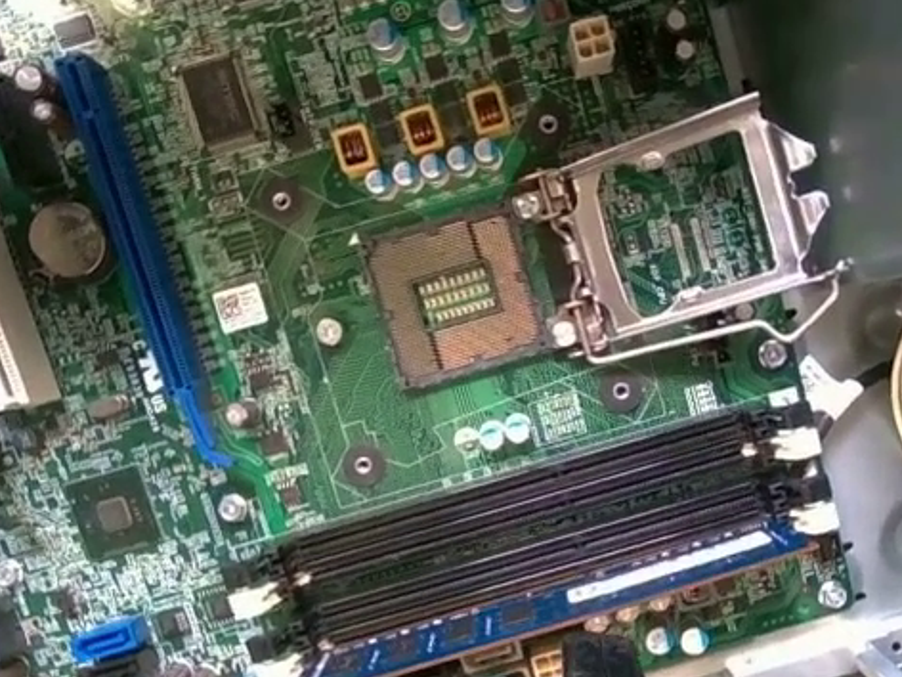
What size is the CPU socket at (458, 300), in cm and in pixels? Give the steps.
Physical size ≈ 4.2 cm
Edge pixels: (435, 222), (479, 370)
Apparent size = √((479 − 435)² + (370 − 222)²) = 154 px
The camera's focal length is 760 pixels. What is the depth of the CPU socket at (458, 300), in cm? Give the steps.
Distance from the camera = focal length × physical size / apparent size = 760 × 4.2 / 154 = 20.7 cm
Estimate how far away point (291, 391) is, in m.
0.210
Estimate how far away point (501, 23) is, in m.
0.201
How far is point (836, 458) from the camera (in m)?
0.226
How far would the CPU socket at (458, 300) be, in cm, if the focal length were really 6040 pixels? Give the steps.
Distance from the camera = focal length × physical size / apparent size = 6040 × 4.2 / 154 = 164.7 cm
